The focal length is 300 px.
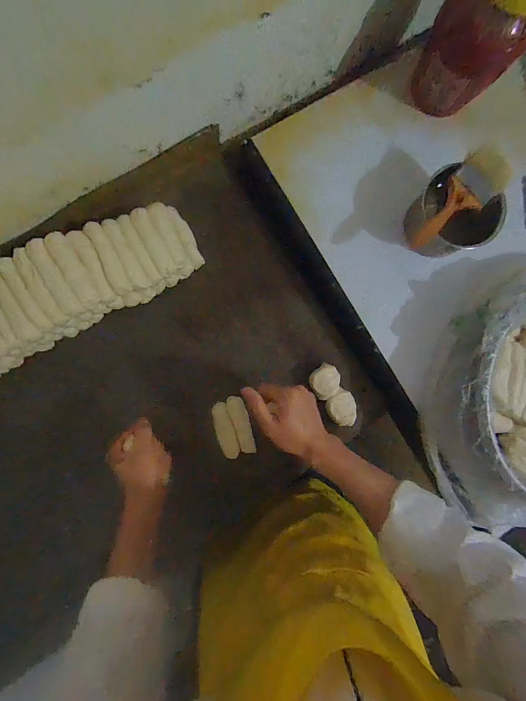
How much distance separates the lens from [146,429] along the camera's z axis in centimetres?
44.4

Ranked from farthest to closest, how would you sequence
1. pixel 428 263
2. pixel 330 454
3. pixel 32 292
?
pixel 428 263
pixel 32 292
pixel 330 454

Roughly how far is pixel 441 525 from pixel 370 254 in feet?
1.36

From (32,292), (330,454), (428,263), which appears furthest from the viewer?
(428,263)

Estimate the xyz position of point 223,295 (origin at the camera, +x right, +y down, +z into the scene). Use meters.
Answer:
(-0.078, -0.107, 0.587)

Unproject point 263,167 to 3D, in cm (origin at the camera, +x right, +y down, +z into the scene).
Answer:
(0.0, -31.9, 52.1)

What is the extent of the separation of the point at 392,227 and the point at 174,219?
38.4 cm

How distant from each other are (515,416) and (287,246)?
0.46 m

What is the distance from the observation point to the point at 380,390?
0.52 m

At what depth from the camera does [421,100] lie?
0.52 metres

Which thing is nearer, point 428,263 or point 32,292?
point 32,292

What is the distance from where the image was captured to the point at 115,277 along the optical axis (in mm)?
481

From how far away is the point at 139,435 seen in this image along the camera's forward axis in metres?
0.44

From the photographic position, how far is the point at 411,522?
1.118 feet

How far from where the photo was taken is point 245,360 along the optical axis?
597 mm

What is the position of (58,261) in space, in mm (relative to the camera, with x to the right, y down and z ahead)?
(-316, -138, 462)

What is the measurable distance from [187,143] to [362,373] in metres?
0.49

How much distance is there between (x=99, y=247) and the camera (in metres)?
0.48

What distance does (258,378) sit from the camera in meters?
0.59

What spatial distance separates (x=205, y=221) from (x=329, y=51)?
0.35m

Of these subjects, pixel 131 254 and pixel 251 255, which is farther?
pixel 251 255

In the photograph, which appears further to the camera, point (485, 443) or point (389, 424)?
point (389, 424)

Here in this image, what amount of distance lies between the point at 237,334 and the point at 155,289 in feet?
0.57
